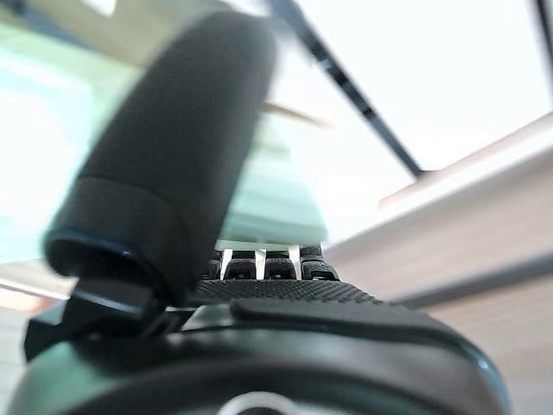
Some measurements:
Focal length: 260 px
[request] Report the depth value at pixel (99, 340). (in cm) A rough figure will do.
[reply] 5 cm
[request] Report the depth value at pixel (71, 341). (in cm) A rough figure will do.
[reply] 5 cm
[request] Report the depth value at pixel (140, 284). (in cm) A rough figure will do.
[reply] 5 cm
[request] Measure the straight-line distance from pixel (99, 340) to pixel (140, 284). (in cm) A rough figure will do.
[reply] 1 cm
